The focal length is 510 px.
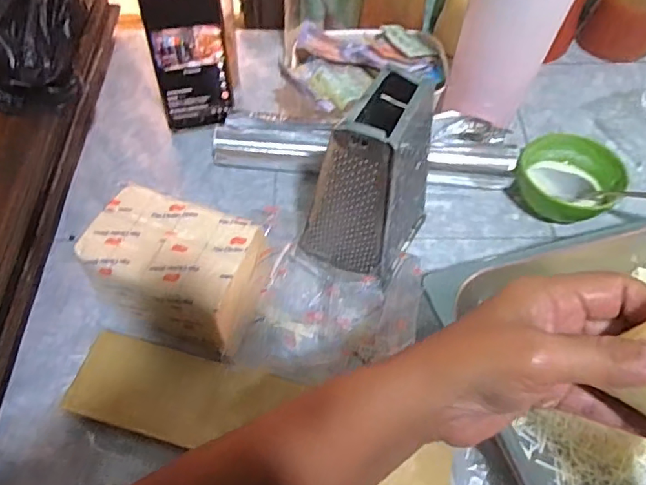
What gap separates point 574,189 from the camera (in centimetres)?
52.8

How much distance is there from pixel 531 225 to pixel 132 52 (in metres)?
0.52

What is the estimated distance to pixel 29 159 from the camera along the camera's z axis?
43.0 cm

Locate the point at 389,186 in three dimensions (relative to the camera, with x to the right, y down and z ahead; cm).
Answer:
(4.7, -4.0, 38.0)

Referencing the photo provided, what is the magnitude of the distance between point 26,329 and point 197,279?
18.0cm

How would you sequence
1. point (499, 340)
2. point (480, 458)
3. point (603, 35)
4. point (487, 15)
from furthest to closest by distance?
point (603, 35) > point (487, 15) > point (480, 458) > point (499, 340)

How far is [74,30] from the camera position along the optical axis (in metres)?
0.50

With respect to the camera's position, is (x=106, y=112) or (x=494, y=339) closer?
(x=494, y=339)

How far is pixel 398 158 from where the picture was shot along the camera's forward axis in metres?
0.37

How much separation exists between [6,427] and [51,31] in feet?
1.16

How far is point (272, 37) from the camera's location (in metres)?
0.69

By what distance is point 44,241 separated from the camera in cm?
45.7

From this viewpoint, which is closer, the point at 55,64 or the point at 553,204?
the point at 55,64

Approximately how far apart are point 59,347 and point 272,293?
7.58 inches

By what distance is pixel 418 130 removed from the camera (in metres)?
0.39

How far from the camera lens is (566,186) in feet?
1.74

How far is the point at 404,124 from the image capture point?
364mm

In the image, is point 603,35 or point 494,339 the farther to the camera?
point 603,35

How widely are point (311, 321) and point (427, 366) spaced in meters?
0.21

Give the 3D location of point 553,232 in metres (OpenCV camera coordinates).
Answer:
(0.218, -0.009, 0.516)

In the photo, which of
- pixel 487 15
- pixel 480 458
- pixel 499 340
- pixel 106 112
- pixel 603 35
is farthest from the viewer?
pixel 603 35

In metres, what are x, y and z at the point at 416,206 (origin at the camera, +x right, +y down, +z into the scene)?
(0.084, -0.032, 0.481)

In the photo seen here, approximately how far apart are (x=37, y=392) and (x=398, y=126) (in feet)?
1.16
